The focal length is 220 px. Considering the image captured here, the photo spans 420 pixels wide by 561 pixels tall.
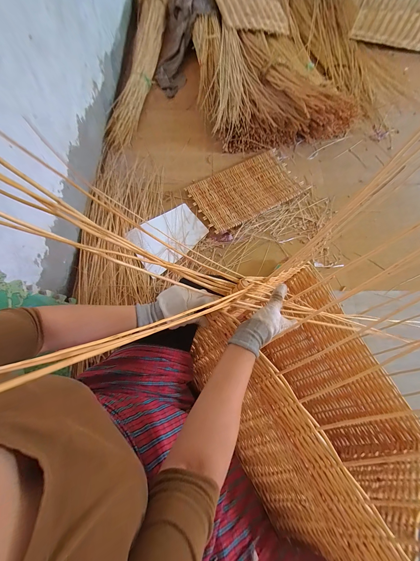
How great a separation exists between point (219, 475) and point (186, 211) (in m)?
1.000

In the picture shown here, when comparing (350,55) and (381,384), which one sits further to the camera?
(350,55)

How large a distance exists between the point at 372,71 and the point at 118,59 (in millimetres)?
1542

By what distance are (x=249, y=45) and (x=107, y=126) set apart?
3.141 ft

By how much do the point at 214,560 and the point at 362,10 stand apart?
251.3cm

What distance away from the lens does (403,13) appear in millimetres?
1410

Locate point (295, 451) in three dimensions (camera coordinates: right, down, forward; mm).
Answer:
(174, 348, 457)

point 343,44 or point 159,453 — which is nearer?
point 159,453

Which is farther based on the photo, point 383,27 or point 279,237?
point 383,27

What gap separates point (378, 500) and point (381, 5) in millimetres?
2517

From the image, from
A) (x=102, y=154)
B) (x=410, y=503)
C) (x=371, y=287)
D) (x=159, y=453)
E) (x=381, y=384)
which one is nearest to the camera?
(x=159, y=453)

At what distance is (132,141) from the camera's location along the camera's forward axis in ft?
4.102

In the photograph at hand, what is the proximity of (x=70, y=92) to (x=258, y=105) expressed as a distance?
823mm

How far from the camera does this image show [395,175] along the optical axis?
45.32 inches

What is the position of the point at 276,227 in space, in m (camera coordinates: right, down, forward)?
(0.318, -0.254, 1.070)

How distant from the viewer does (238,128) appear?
1.128 m

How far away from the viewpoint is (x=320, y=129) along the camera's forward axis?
44.77 inches

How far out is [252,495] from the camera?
1.643ft

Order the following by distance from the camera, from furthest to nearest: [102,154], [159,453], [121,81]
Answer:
[121,81] > [102,154] > [159,453]

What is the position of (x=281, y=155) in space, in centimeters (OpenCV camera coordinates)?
(38.7, -67.4, 121.3)

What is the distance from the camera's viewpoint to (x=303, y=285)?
716mm

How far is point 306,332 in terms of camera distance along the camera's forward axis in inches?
28.88

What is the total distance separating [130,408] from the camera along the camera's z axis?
0.420 metres
